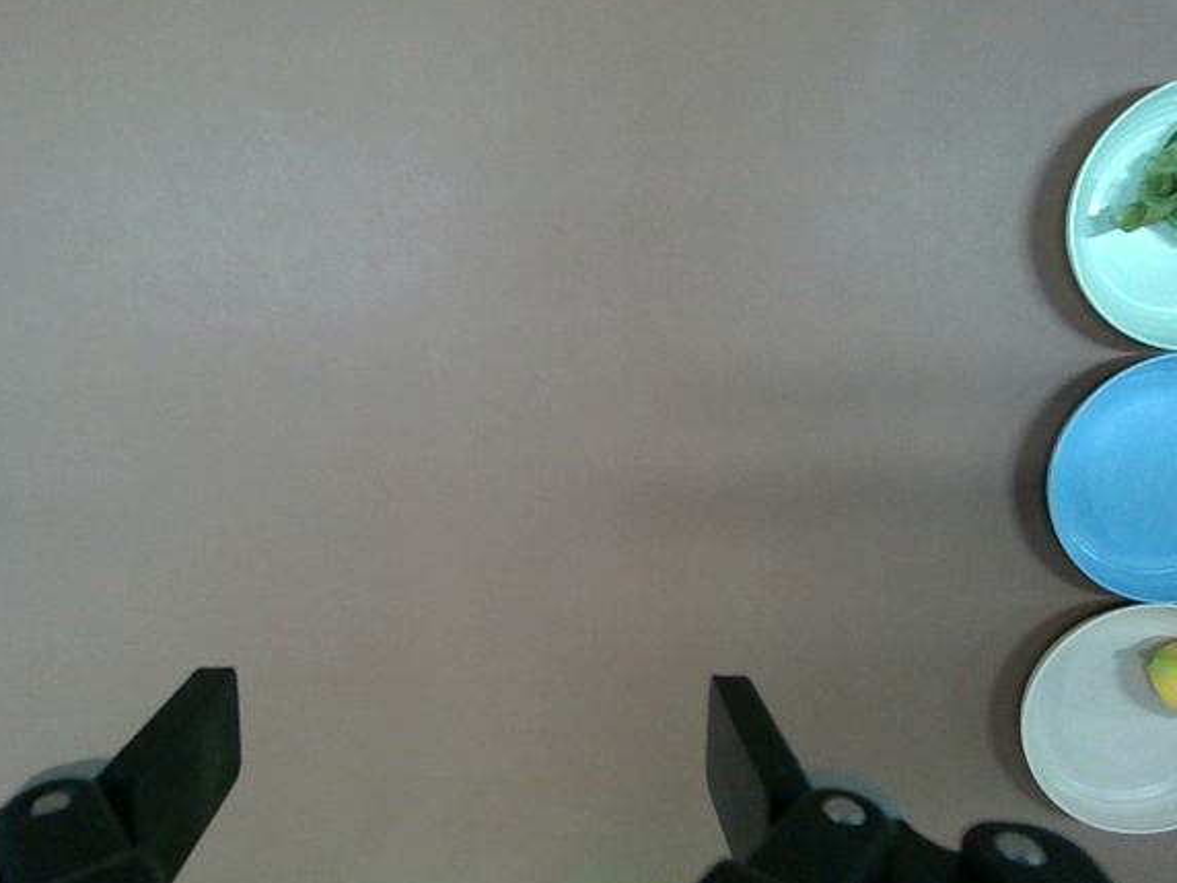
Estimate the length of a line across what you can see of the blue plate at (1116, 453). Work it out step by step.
Actual size ≈ 16.9 cm
Edges: (1112, 377), (1112, 589)
Size in pixels = 589 − 377 = 212 px
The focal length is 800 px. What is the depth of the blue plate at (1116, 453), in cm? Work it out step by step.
Distance = focal length × actual size / size in pixels = 800 × 16.9 / 212 = 63.8 cm
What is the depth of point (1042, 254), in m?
0.607
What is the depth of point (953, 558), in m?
0.643
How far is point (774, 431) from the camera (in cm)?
63.2
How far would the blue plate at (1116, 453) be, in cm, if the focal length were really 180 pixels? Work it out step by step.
Distance = focal length × actual size / size in pixels = 180 × 16.9 / 212 = 14.3 cm
